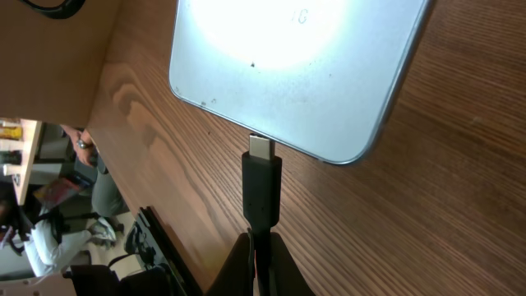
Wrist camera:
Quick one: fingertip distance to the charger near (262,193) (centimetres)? Approximately 2.1 centimetres.
